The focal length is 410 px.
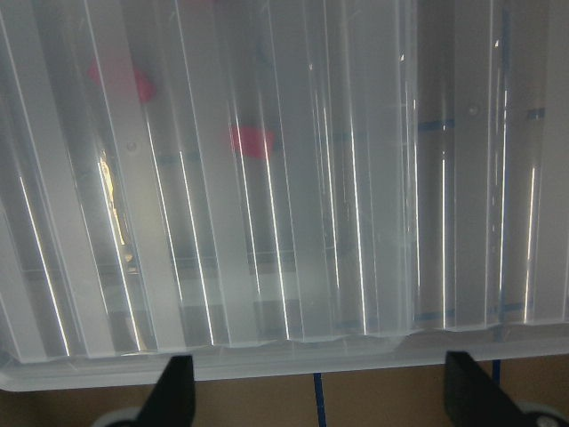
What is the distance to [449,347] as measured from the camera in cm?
31.2

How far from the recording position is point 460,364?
0.134 meters

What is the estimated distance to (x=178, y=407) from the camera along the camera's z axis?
0.410ft

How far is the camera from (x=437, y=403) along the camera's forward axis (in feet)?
1.877

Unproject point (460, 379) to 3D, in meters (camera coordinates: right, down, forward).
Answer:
(0.055, 0.054, 0.131)

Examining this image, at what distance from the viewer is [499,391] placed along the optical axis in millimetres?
117

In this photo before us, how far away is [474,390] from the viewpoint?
0.400 ft

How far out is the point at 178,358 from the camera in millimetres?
138

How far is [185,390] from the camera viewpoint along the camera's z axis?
0.438 feet

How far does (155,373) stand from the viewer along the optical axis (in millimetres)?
322

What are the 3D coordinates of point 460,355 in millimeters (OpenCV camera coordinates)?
(58, 49, 140)
